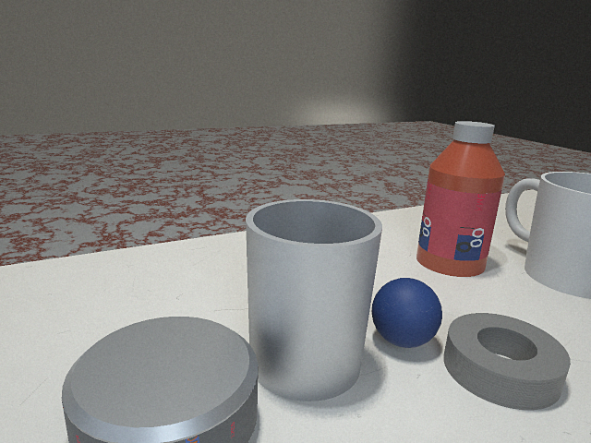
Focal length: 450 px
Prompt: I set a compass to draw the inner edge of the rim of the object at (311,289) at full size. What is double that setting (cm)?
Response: 6.3

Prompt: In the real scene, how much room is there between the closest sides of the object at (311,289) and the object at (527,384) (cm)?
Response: 5.0

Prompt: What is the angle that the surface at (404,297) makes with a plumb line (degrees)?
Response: 52

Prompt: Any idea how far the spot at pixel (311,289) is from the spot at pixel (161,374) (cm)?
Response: 7.6

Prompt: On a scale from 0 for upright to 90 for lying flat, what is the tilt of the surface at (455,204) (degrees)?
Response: 0

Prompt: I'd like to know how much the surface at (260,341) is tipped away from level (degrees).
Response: 88

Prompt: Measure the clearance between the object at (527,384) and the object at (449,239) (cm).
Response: 8.9

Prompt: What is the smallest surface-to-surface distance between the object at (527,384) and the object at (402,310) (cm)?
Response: 0.5

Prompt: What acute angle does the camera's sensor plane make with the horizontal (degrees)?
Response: 70

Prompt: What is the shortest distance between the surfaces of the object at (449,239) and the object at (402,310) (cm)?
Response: 9.3

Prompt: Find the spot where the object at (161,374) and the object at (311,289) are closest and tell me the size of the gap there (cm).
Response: 0.7

